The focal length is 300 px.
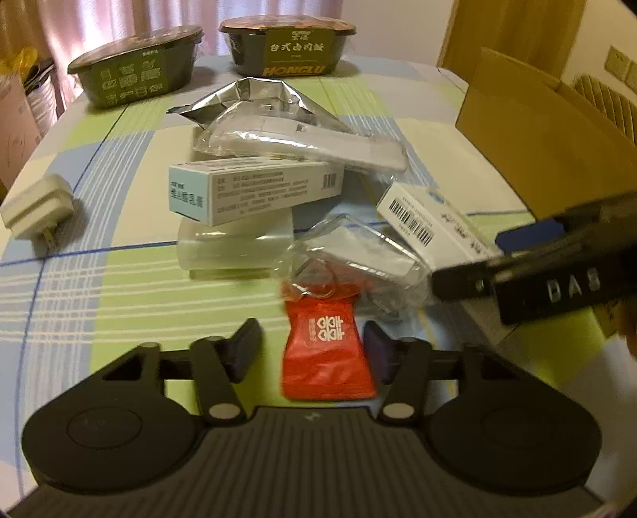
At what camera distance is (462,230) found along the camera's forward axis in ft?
0.57

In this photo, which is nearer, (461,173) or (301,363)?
(301,363)

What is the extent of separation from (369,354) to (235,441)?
0.09 meters

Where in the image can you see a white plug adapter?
(38, 207)

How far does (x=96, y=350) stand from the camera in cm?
14.2

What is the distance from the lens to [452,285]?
140mm

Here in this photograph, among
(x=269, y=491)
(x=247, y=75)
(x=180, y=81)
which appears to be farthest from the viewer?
(x=247, y=75)

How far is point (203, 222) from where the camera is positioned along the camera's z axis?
133 millimetres

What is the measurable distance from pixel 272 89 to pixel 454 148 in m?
0.23

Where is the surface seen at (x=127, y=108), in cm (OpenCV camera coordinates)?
(-25.7, -20.1, 31.7)

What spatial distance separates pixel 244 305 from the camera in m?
0.17

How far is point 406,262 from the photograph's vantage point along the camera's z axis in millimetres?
152

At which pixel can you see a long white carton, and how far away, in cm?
(255, 189), 15.1 cm

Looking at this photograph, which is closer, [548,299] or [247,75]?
[548,299]

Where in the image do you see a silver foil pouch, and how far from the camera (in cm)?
(259, 98), 21.3 cm

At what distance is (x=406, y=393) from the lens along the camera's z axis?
67mm

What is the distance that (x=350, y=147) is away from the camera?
20.3cm

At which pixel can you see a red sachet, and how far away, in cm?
[325,351], 14.0 cm

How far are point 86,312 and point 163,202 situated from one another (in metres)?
0.11

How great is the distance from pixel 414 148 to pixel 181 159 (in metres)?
0.24

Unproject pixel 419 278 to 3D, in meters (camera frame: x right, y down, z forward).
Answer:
(0.057, 0.013, 0.150)
